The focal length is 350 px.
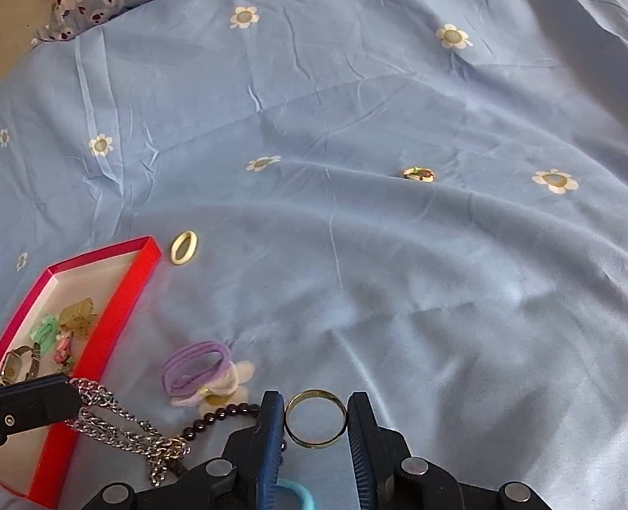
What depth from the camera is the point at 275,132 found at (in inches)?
18.36

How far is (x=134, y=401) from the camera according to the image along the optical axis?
203 mm

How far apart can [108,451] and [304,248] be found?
0.693 feet

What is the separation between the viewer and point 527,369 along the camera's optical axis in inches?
5.58

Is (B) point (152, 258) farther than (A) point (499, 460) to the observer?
Yes

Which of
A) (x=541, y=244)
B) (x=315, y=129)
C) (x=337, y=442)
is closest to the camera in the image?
(x=337, y=442)

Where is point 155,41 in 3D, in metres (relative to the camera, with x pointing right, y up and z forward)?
(-0.273, 0.393, 0.483)

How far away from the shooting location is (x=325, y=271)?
250 mm

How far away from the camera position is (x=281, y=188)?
0.363 metres

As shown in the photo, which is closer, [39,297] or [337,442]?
[337,442]

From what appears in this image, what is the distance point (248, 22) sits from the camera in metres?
0.474

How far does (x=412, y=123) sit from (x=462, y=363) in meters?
0.328

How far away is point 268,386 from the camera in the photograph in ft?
0.617

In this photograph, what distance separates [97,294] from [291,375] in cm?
27.6

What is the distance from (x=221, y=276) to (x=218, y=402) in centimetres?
12.3

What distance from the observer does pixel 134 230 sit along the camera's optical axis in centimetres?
42.2

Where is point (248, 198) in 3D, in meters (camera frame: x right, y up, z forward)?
(-0.070, 0.062, 0.368)

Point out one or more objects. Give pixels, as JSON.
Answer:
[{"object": "gold ring", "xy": [315, 419]}, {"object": "chain", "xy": [120, 427]}]
